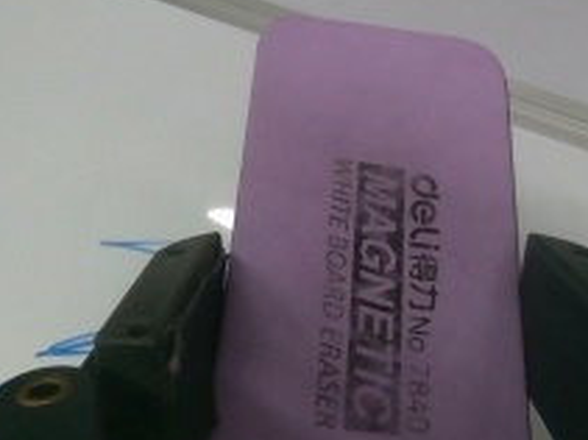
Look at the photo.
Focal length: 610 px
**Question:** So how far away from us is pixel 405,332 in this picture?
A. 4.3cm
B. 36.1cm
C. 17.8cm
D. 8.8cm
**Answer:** D. 8.8cm

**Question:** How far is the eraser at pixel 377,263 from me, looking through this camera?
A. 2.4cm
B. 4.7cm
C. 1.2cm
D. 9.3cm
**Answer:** D. 9.3cm

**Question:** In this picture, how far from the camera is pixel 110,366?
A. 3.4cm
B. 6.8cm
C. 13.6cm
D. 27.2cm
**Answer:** B. 6.8cm

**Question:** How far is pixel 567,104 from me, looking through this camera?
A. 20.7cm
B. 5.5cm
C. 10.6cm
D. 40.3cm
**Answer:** A. 20.7cm

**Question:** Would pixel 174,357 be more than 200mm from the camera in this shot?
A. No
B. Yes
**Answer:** A. No

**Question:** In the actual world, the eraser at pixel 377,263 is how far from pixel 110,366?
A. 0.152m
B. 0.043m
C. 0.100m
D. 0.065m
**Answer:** B. 0.043m

